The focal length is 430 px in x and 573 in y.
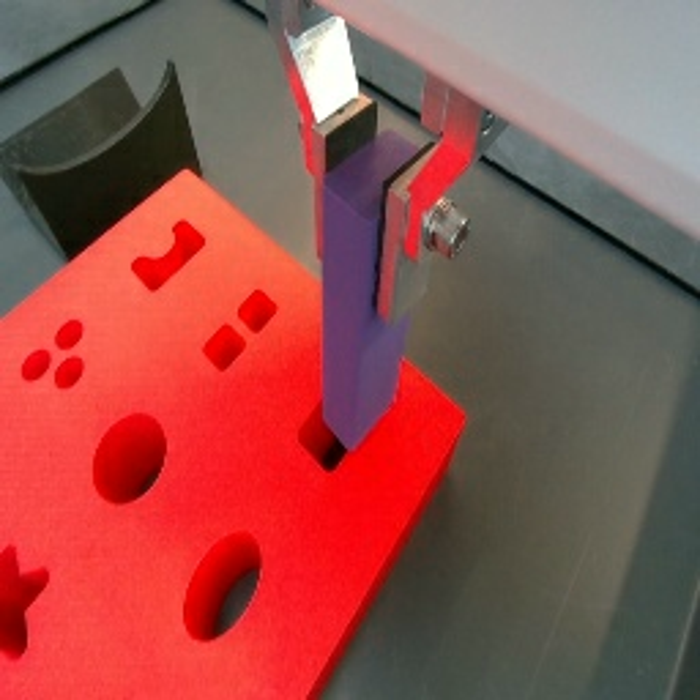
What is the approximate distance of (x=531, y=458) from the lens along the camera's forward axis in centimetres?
25.8

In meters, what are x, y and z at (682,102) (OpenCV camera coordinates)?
(0.043, -0.024, 0.054)

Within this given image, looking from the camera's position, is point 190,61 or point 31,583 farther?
point 190,61

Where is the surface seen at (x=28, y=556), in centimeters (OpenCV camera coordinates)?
(-13.8, 6.7, 18.6)

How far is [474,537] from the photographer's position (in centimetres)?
23.8

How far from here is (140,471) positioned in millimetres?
238

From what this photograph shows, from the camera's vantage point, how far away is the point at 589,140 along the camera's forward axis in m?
0.061

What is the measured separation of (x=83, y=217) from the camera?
12.00 inches

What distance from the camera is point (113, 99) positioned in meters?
0.373

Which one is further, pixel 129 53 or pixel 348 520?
pixel 129 53

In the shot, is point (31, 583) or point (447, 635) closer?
point (31, 583)

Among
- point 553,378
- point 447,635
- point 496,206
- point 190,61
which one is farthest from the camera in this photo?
point 190,61

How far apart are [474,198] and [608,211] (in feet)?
0.332

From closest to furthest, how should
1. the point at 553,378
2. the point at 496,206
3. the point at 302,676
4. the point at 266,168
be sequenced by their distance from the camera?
the point at 302,676, the point at 553,378, the point at 496,206, the point at 266,168

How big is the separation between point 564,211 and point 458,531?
22.6 centimetres

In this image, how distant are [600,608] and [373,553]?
13.1 cm

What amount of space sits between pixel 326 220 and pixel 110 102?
0.341 meters

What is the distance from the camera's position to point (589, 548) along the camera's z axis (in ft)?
0.770

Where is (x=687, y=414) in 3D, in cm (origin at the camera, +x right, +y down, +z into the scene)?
(21.9, 2.9, 26.8)

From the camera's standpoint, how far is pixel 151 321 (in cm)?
24.1

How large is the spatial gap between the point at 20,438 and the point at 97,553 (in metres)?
0.067

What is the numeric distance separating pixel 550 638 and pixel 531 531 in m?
0.041

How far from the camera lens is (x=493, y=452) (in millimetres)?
259
